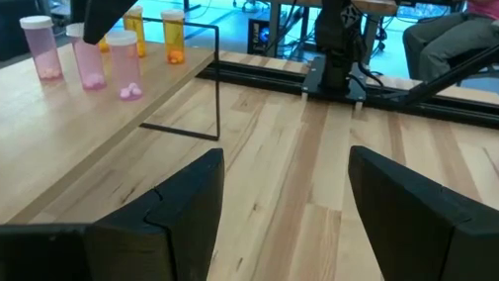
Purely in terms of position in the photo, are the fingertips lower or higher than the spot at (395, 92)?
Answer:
lower
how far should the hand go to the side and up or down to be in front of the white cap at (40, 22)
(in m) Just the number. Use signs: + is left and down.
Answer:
(+0.222, -0.027)
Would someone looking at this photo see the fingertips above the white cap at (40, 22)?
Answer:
no
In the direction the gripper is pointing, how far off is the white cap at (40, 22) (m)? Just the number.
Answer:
0.220
